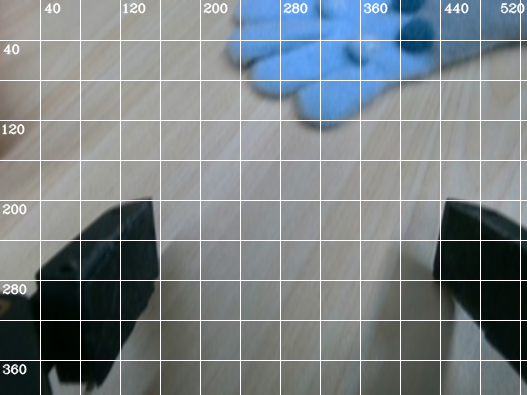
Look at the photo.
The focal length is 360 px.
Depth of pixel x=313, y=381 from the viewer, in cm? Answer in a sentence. In this image, the depth of pixel x=313, y=381 is roughly 9.1 centimetres.
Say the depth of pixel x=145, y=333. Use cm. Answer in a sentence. From the viewpoint of this photo, pixel x=145, y=333 is 9.6 centimetres away.
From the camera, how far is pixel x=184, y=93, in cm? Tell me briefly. The depth of pixel x=184, y=93 is 13.7 centimetres.
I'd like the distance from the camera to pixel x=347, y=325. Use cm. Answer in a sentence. Relative to the camera, pixel x=347, y=325 sits at a depth of 9.8 centimetres.
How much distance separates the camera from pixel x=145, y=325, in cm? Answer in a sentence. The distance from the camera to pixel x=145, y=325 comes out to 9.7 centimetres.
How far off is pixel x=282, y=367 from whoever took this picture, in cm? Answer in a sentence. The distance from the camera to pixel x=282, y=367 comes out to 9.3 centimetres.
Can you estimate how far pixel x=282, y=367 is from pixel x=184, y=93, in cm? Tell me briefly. Pixel x=184, y=93 and pixel x=282, y=367 are 10.1 centimetres apart.
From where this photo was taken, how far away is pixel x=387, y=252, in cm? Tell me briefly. The camera sees pixel x=387, y=252 at a depth of 10.7 centimetres.
